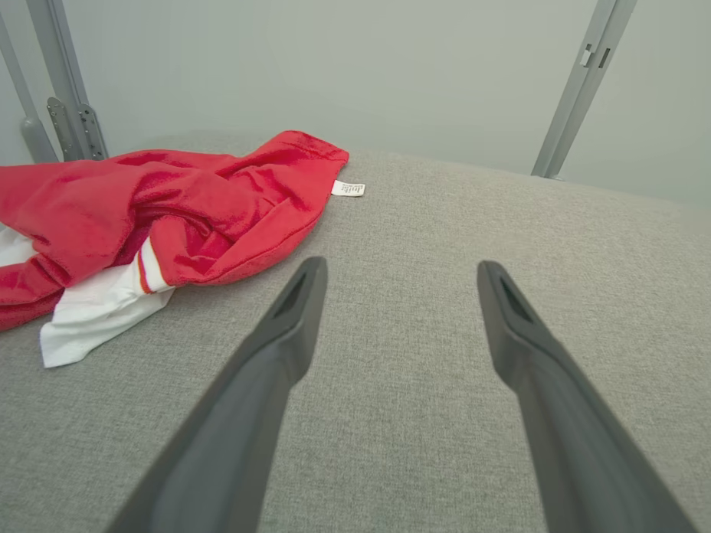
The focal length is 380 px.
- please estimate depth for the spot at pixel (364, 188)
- 14.1 in
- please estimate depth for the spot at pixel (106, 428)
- 7.4 in
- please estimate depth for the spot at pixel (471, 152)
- 29.0 in
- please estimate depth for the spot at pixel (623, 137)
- 27.0 in
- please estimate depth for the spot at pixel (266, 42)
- 25.9 in
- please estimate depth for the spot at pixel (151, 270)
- 8.6 in
